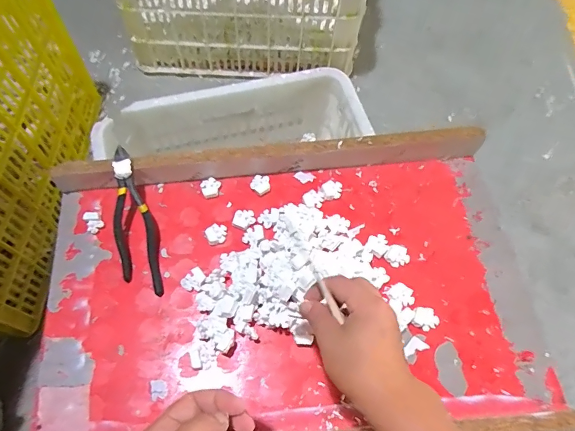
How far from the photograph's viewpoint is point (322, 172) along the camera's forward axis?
1.915ft

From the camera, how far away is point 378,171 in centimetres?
59.2

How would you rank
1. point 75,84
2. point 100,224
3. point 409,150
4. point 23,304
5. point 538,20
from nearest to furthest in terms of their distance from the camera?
1. point 100,224
2. point 409,150
3. point 23,304
4. point 75,84
5. point 538,20

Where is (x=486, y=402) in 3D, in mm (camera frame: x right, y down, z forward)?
(217, 208, 452)

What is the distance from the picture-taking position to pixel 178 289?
0.49 metres

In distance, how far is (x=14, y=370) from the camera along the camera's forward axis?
0.75 metres

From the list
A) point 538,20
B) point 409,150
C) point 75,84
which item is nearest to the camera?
point 409,150

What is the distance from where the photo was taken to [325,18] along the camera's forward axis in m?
0.93

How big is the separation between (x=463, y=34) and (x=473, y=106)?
281mm

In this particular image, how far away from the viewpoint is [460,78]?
3.631ft

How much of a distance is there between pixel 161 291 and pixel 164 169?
17.5 cm

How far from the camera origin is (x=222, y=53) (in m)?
1.02

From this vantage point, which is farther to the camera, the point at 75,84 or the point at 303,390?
the point at 75,84

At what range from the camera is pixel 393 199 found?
1.875 ft

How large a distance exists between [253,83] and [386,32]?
2.298 ft

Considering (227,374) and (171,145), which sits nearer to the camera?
(227,374)

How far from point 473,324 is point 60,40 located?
92.5cm

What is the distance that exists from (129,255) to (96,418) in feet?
0.65

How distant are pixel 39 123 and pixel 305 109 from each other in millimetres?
524

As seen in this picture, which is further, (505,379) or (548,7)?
(548,7)

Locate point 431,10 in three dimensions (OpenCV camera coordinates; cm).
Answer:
(41.6, -60.3, 125.5)

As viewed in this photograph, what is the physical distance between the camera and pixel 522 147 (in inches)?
39.19

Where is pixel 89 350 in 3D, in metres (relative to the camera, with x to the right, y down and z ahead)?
(-0.240, 0.163, 0.449)
